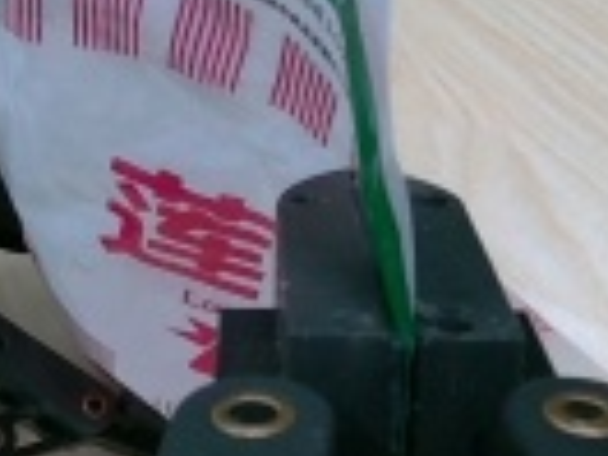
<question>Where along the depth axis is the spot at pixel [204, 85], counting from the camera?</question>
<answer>Close to 4.8 in.</answer>
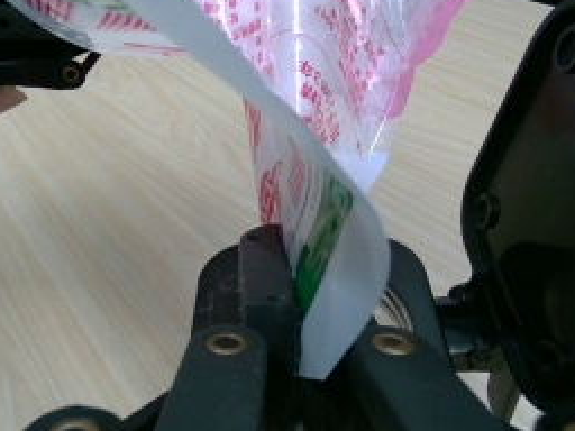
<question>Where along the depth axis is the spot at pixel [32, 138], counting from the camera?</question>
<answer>Close to 14.8 in.</answer>
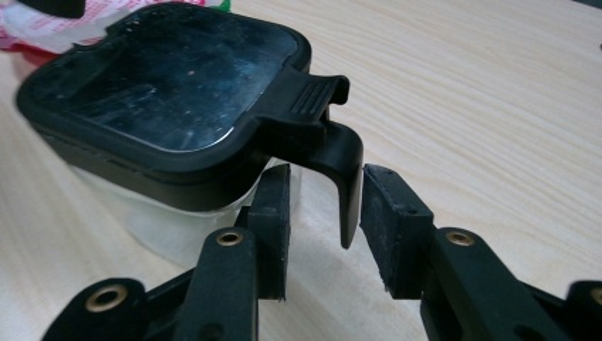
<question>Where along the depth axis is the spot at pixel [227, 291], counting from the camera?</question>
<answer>Close to 2.1 in.</answer>
